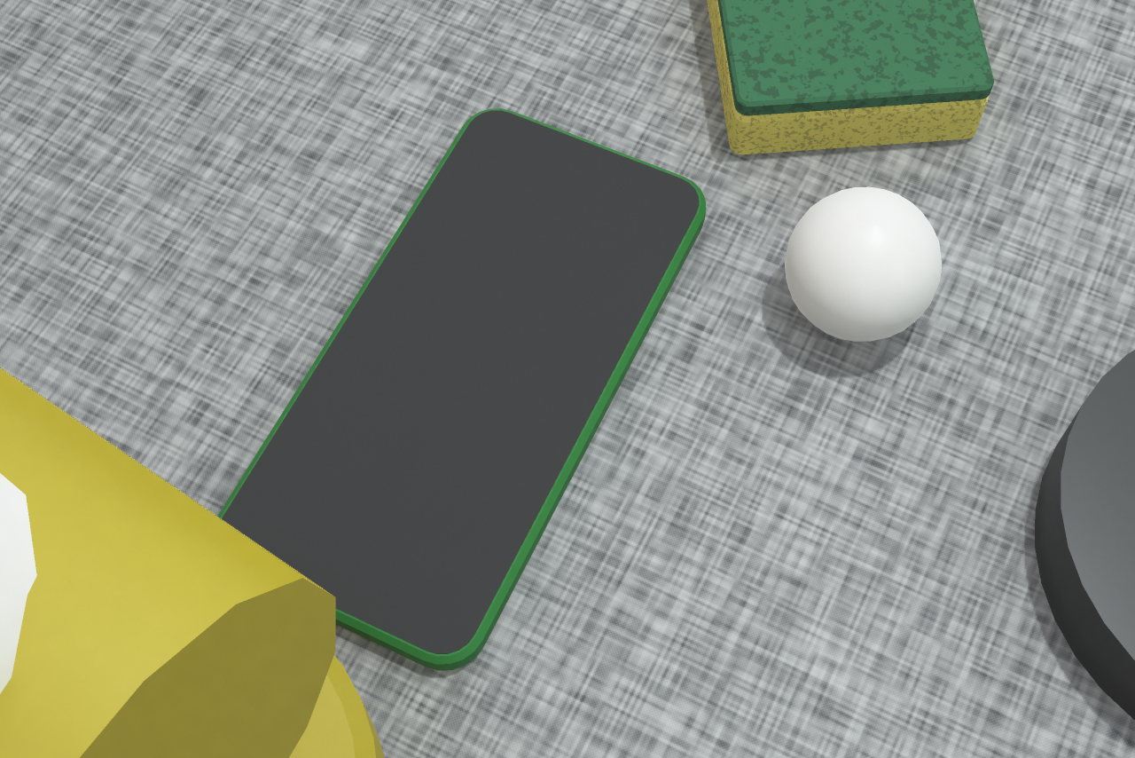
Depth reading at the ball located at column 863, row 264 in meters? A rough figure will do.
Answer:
0.38
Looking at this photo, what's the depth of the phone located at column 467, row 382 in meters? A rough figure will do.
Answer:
0.40
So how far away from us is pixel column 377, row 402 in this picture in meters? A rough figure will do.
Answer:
0.39
